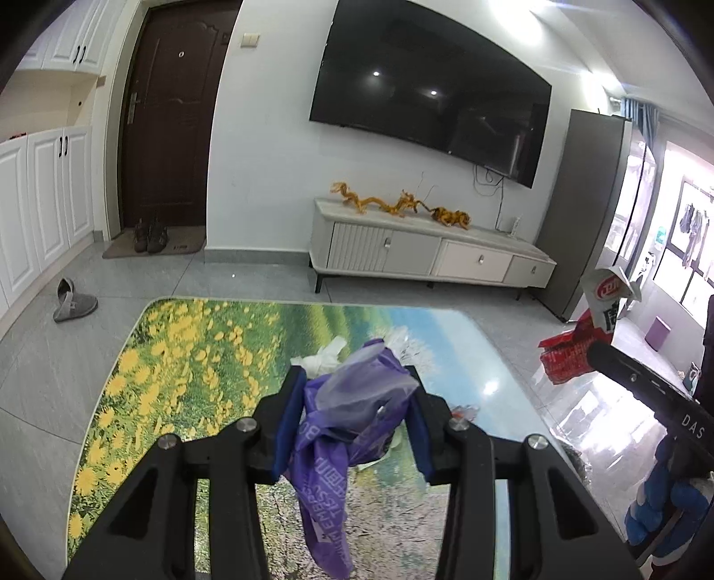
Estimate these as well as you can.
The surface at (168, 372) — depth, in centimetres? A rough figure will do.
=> About 27 cm.
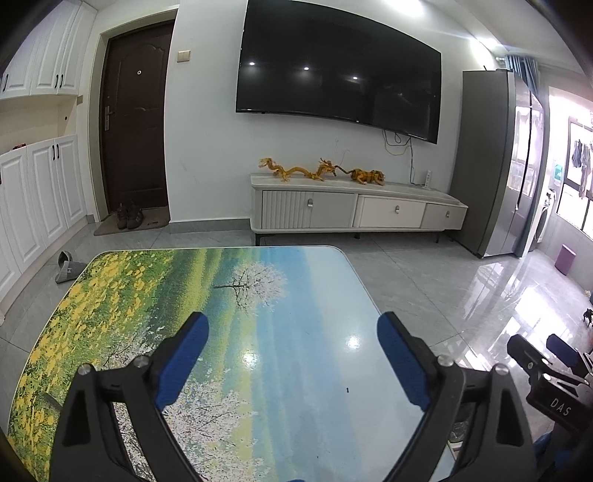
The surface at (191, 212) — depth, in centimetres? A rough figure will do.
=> About 149 cm.
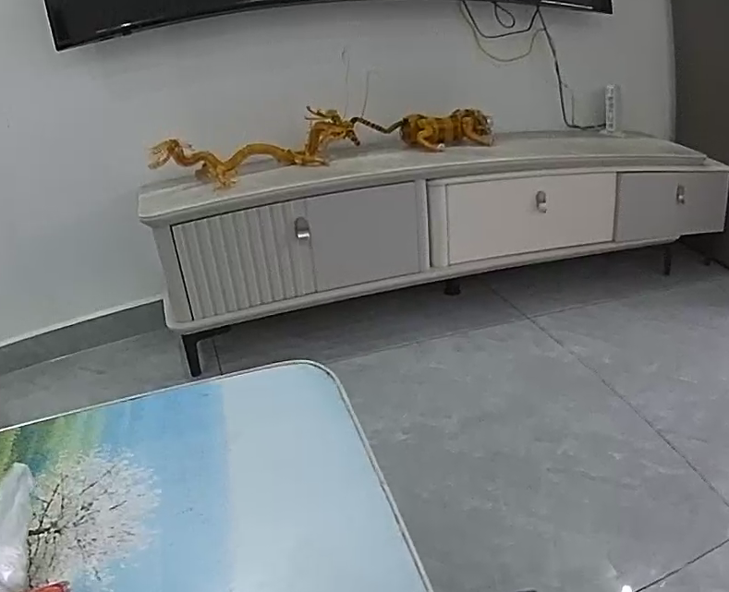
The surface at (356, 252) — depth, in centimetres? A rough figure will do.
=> About 131 cm.
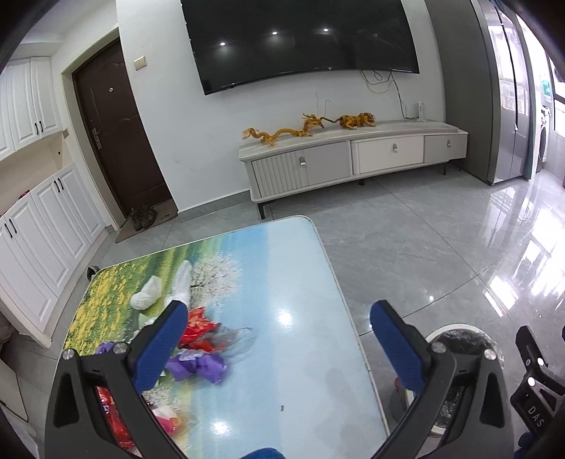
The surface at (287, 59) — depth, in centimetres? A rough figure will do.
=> About 98 cm.
